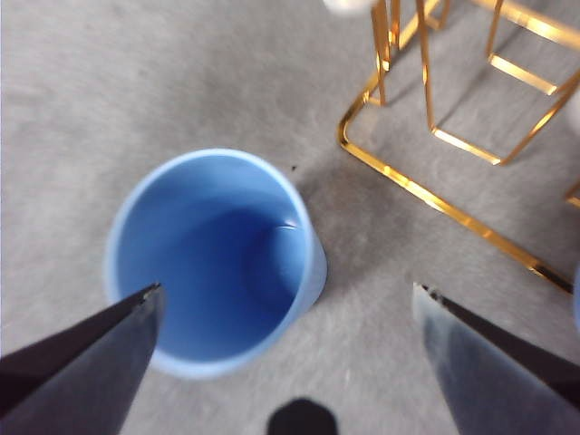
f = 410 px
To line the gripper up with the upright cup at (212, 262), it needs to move 4.6 centimeters to the left.
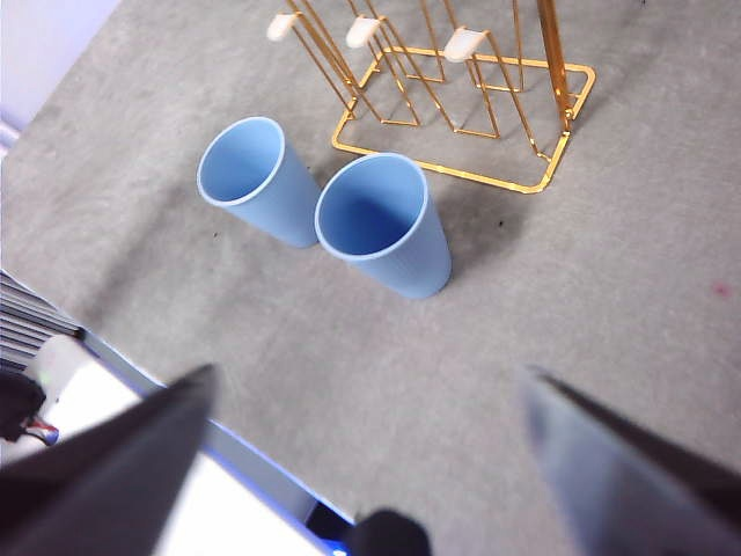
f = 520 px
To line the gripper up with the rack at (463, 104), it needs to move 8.0 centimeters to the right.
